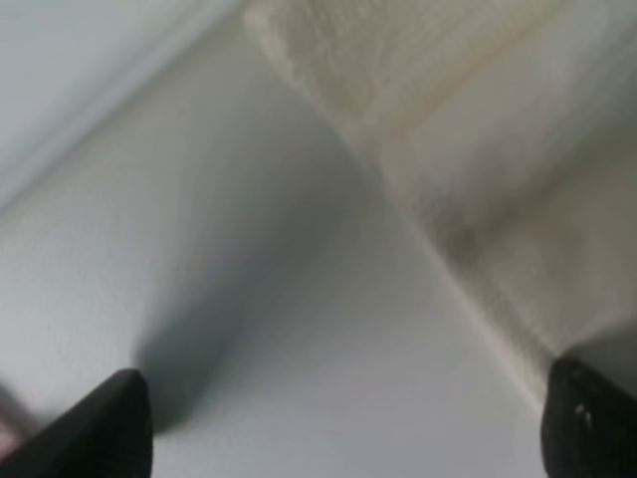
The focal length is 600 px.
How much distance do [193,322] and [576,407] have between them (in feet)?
0.233

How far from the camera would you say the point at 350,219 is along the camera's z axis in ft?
0.355

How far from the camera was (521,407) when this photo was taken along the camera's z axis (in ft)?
0.400

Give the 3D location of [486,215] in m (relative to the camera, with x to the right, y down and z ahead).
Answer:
(0.028, -0.005, 0.106)

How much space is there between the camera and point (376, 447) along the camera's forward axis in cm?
12.5

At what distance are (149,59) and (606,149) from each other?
76 millimetres

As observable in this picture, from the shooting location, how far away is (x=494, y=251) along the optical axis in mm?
108

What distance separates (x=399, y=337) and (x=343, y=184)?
3.2cm

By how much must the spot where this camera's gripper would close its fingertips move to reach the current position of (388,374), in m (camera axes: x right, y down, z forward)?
(0.009, -0.004, -0.004)

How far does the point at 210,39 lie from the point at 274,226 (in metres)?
0.033

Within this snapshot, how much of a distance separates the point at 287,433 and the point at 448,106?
0.071 m

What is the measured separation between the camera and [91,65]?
98 mm

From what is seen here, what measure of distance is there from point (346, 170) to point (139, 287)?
4.4 cm

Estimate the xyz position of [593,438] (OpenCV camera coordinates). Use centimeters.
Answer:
(4.5, 3.3, 10.2)

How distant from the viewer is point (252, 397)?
0.120 meters

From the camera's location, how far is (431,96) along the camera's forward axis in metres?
0.098

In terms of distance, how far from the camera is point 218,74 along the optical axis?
0.324ft

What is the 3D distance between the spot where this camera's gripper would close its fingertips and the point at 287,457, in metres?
0.018

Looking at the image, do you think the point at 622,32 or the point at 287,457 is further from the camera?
the point at 287,457

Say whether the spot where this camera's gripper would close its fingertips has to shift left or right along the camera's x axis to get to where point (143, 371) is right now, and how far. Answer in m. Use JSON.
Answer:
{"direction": "left", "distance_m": 0.038}

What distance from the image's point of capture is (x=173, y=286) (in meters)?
0.112

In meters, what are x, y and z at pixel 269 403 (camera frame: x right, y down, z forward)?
(-0.011, 0.032, 0.121)

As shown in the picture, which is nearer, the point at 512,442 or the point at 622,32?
the point at 622,32
